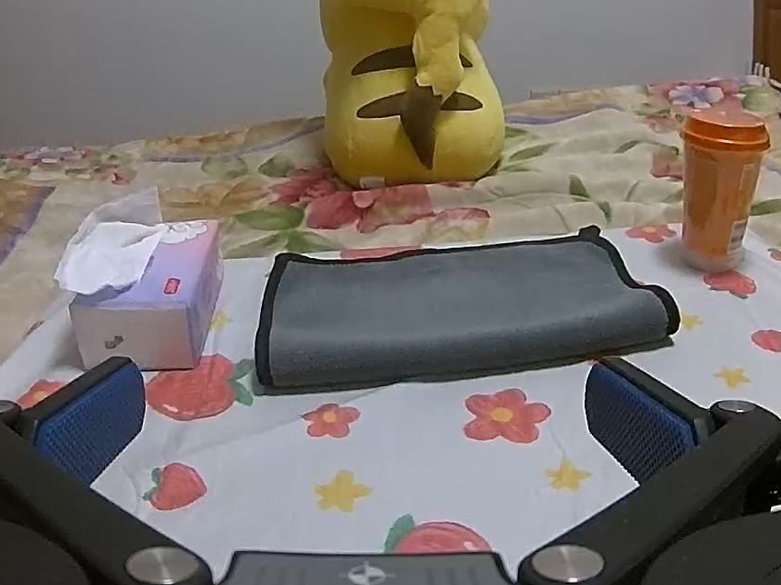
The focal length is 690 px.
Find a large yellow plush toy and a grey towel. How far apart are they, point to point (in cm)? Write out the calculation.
Large yellow plush toy: at (411, 93), depth ~ 77.8 cm
Grey towel: at (525, 305), depth ~ 49.9 cm
Offset in the image plane ~ 21.3 cm
Depth offset = 77.8 - 49.9 = 27.9 cm
Total distance = sqrt(offset in the image plane**2 + depth offset**2) = sqrt(21.3**2 + 27.9**2) = 35.1 cm
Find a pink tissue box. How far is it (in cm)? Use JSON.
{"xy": [156, 321], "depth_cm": 44.9}
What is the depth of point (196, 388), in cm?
44.2
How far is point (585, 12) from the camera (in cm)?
181.0
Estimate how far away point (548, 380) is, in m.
0.43
